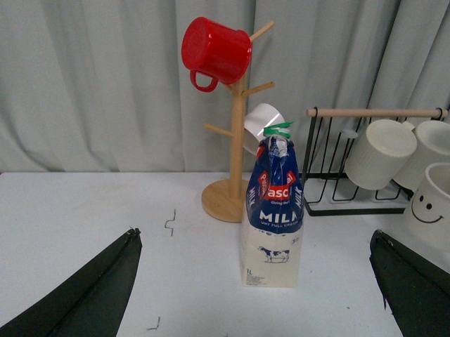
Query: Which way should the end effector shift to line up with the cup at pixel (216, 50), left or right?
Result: left
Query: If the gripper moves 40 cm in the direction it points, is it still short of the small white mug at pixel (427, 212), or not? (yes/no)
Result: no
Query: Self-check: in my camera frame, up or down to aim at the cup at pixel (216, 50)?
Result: up
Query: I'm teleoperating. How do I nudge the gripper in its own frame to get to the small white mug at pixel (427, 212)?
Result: right 23.5 cm, down 13.9 cm, forward 18.8 cm
